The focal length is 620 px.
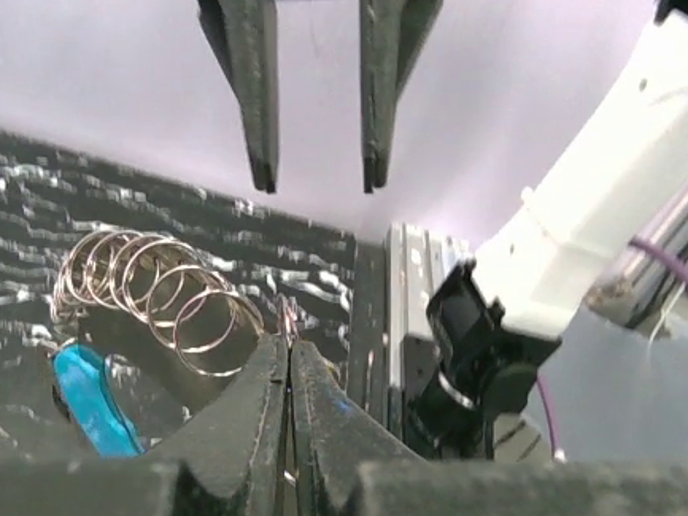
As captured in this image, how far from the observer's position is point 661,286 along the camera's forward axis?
2.402ft

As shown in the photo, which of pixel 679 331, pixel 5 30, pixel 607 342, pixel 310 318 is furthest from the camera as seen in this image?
pixel 679 331

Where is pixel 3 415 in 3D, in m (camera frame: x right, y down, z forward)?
(-0.230, 0.106, 0.399)

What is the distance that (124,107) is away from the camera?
26.02 inches

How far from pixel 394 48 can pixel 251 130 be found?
0.036 m

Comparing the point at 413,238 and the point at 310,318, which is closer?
the point at 310,318

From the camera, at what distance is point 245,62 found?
138mm

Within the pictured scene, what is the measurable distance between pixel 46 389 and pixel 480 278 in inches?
12.42

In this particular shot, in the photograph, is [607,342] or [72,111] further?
[607,342]

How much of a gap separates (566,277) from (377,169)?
0.291 meters

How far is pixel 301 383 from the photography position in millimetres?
108

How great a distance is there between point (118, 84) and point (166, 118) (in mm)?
59

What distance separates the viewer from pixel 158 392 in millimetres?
459

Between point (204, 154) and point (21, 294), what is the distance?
27.1 centimetres

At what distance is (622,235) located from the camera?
385 millimetres

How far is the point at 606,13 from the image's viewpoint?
0.598 meters

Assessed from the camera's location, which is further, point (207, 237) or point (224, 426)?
point (207, 237)

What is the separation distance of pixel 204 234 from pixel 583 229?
14.88 inches

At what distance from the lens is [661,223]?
2.353ft

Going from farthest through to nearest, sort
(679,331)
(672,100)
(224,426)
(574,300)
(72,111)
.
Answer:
(679,331)
(72,111)
(574,300)
(672,100)
(224,426)

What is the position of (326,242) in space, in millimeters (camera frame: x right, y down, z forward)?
(-20, -17, 688)

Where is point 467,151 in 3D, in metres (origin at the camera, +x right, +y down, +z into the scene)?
(0.134, -0.116, 0.694)

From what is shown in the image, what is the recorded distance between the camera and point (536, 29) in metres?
0.610
